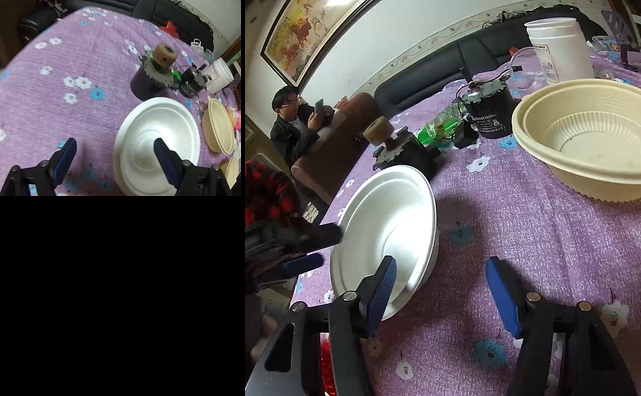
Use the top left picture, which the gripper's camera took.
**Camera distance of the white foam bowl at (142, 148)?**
14.2 cm

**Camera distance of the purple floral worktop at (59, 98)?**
14.9 cm

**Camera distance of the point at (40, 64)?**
16.0 cm

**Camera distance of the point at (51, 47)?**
18.6 cm

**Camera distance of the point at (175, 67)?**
23.5 cm

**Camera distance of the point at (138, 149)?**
14.0 cm

